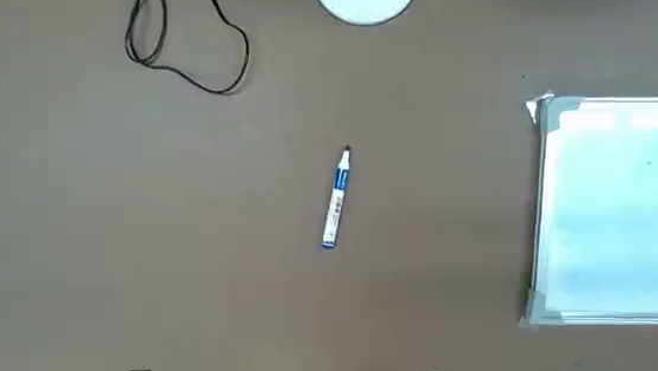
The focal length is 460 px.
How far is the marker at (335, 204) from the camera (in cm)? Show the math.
Real size ≈ 13.8 cm
Edges: (327, 248), (347, 145)
Size in pixels = √((347 - 327)² + (248 - 145)²) = 105 px
Distance = focal length × real size / size in pixels = 460 × 13.8 / 105 = 60.5 cm
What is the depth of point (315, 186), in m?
0.611
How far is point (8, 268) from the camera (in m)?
0.648
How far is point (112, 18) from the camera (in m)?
0.592
